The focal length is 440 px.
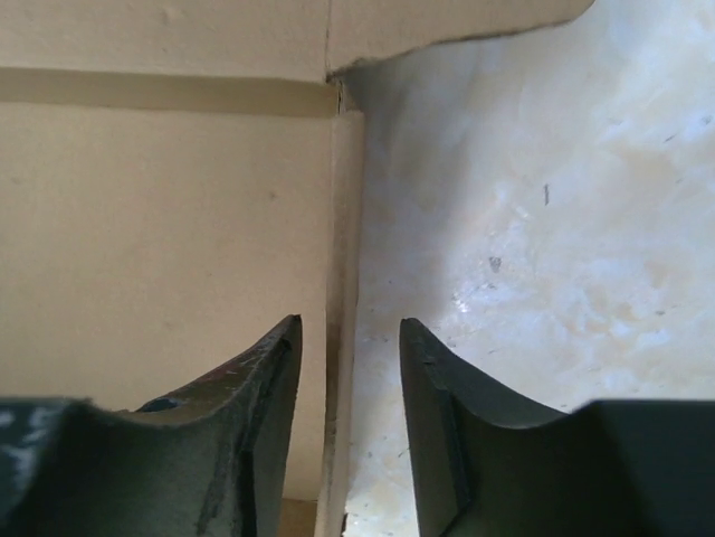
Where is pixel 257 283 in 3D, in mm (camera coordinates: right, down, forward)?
(-41, 5, 180)

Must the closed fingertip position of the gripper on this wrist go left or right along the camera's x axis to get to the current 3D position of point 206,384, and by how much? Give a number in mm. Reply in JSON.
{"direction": "left", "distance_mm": 27}

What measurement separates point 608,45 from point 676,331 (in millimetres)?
111

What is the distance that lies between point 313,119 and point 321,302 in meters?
0.071

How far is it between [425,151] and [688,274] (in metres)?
0.111

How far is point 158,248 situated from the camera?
0.180m

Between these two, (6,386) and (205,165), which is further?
(6,386)

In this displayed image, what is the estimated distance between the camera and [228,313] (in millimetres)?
186

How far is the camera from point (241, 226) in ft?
0.568

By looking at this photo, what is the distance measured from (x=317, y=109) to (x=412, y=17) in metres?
0.044

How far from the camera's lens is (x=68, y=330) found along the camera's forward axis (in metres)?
0.196

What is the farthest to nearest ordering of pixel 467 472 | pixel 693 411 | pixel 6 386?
pixel 6 386, pixel 467 472, pixel 693 411

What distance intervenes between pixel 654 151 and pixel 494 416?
135 millimetres

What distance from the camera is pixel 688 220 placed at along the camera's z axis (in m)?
0.158

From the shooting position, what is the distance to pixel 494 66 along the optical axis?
149mm

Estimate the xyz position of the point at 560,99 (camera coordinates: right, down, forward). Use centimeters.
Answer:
(7.0, -6.0, 15.0)

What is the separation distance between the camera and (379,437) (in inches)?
7.88

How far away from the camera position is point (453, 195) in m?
0.163

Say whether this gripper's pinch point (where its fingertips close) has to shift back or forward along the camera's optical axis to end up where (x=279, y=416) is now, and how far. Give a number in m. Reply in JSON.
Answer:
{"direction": "back", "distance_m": 0.046}

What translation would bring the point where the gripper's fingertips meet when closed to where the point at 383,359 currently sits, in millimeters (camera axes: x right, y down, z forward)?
(15, 17, 38)

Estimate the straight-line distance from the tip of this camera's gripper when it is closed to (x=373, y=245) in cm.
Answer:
4.0

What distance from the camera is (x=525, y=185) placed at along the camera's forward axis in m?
0.160

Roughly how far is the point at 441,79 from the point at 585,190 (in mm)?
66

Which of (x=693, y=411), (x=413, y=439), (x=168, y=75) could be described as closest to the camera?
(x=693, y=411)

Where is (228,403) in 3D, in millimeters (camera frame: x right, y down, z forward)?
(-22, 22, 74)

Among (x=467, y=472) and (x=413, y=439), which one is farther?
(x=413, y=439)

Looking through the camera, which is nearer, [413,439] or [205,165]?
[413,439]
